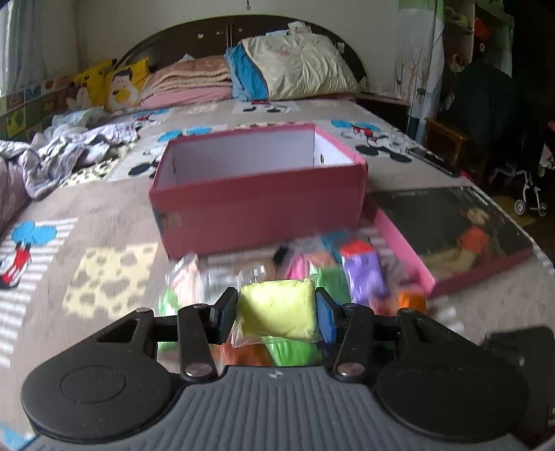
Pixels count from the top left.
<question>Give a pixel on a pink box lid, and its distance along the optical axis in cm.</question>
<answer>447,239, 30.6 cm</answer>
<question>Where in the image do you see the yellow clay bag, and how far from the camera (in cm)?</question>
<answer>279,307, 13.6 cm</answer>
<question>Is an open pink box in the frame? True or false?</question>
<answer>true</answer>
<question>How far is pixel 437,44 from where the picture was taken?</question>
<answer>about 115.2 cm</answer>
